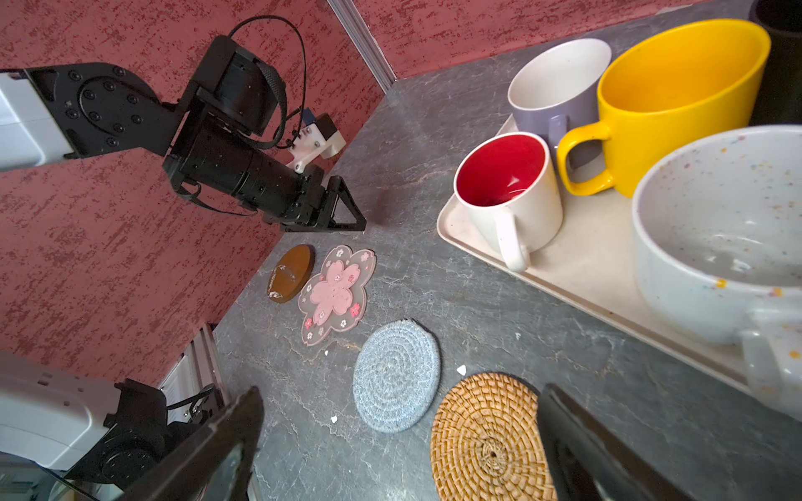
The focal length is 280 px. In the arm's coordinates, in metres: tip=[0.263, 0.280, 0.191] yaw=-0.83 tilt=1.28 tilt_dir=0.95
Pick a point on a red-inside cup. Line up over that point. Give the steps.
Red-inside cup: at (502, 168)
Spot straight below the gripper: (530, 463)
Gap right in the picture ≈ 0.059 m (as if seen from straight overhead; perspective puts the point's pixel left of the landing spot)
Gap up in the picture ≈ 0.222 m
Picture right, in the arm's axes = (cos(yaw), sin(yaw)) = (cos(-0.83), sin(-0.83)) = (0.675, -0.738)
Picture up, in the arm's axes = (-sin(yaw), cos(yaw)) = (0.738, 0.675)
Move = gap right × picture right + gap up × picture up = 0.059 × (0.675, -0.738) + 0.222 × (0.738, 0.675) = (0.204, 0.106) m
Target = tip + move = (0.263, 0.280) + (0.204, 0.106) = (0.467, 0.386) m
Length of the move = √(0.204² + 0.106²) = 0.230 m
Already lined up (within 0.02 m)? 0.230 ≥ 0.02, so no
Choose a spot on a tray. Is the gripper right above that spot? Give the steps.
Tray: at (583, 268)
Spot straight below the gripper: (530, 463)
Gap right in the picture ≈ 0.086 m
Gap up in the picture ≈ 0.124 m
Picture right, in the arm's axes = (cos(yaw), sin(yaw)) = (cos(-0.83), sin(-0.83)) = (0.675, -0.738)
Picture up, in the arm's axes = (-sin(yaw), cos(yaw)) = (0.738, 0.675)
Move = gap right × picture right + gap up × picture up = 0.086 × (0.675, -0.738) + 0.124 × (0.738, 0.675) = (0.150, 0.020) m
Target = tip + move = (0.263, 0.280) + (0.150, 0.020) = (0.413, 0.300) m
Length of the move = √(0.150² + 0.020²) = 0.151 m
Lined up (within 0.02 m)? 0.151 ≥ 0.02, so no
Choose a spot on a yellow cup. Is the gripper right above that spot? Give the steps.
Yellow cup: at (678, 89)
Spot straight below the gripper: (530, 463)
Gap right in the picture ≈ 0.196 m
Gap up in the picture ≈ 0.206 m
Picture right, in the arm's axes = (cos(yaw), sin(yaw)) = (cos(-0.83), sin(-0.83)) = (0.675, -0.738)
Picture up, in the arm's axes = (-sin(yaw), cos(yaw)) = (0.738, 0.675)
Move = gap right × picture right + gap up × picture up = 0.196 × (0.675, -0.738) + 0.206 × (0.738, 0.675) = (0.284, -0.006) m
Target = tip + move = (0.263, 0.280) + (0.284, -0.006) = (0.547, 0.274) m
Length of the move = √(0.284² + (-0.006)²) = 0.284 m
Lined up (within 0.02 m)? 0.284 ≥ 0.02, so no
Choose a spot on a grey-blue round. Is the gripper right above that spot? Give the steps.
Grey-blue round: at (397, 371)
Spot straight below the gripper: (530, 463)
Gap right in the picture ≈ -0.110 m
Gap up in the picture ≈ 0.080 m
Picture right, in the arm's axes = (cos(yaw), sin(yaw)) = (cos(-0.83), sin(-0.83)) = (0.675, -0.738)
Picture up, in the arm's axes = (-sin(yaw), cos(yaw)) = (0.738, 0.675)
Move = gap right × picture right + gap up × picture up = -0.110 × (0.675, -0.738) + 0.080 × (0.738, 0.675) = (-0.015, 0.135) m
Target = tip + move = (0.263, 0.280) + (-0.015, 0.135) = (0.248, 0.415) m
Length of the move = √((-0.015)² + 0.135²) = 0.136 m
Lined up (within 0.02 m)? 0.136 ≥ 0.02, so no
